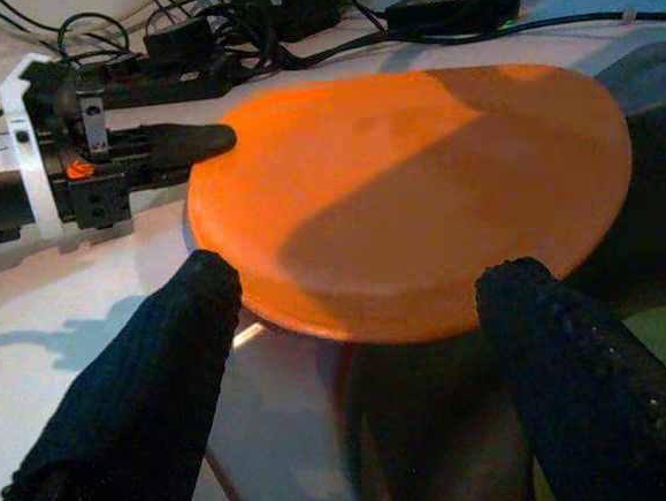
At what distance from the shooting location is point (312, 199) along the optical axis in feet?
0.767

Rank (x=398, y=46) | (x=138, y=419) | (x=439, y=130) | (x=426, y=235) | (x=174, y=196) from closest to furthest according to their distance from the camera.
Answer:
(x=138, y=419), (x=426, y=235), (x=439, y=130), (x=174, y=196), (x=398, y=46)

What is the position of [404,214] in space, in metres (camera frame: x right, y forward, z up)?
(0.032, 0.210, 0.016)

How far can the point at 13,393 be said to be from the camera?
0.200 m

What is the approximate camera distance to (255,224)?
0.225 meters

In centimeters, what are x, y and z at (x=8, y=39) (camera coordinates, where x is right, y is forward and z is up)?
(-45.0, 62.3, 29.2)

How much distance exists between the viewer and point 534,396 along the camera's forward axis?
0.260ft

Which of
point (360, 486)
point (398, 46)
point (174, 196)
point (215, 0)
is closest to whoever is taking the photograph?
point (360, 486)

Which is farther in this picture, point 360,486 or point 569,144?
point 569,144

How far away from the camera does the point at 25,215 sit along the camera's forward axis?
0.223m

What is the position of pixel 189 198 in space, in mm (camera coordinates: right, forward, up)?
(-77, 243, 28)

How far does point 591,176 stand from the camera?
194 mm

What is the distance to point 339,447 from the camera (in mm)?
146

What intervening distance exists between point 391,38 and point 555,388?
1.501ft

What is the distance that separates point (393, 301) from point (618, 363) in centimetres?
11.0

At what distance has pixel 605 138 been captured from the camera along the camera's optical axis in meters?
0.208

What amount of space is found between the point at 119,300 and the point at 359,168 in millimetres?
142

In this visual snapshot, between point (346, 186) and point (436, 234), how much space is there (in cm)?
6.1

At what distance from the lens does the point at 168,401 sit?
6.7 cm

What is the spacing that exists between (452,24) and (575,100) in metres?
0.254

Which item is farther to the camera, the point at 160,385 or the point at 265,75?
the point at 265,75

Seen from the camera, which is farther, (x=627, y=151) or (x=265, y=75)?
(x=265, y=75)

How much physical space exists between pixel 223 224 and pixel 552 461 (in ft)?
0.600
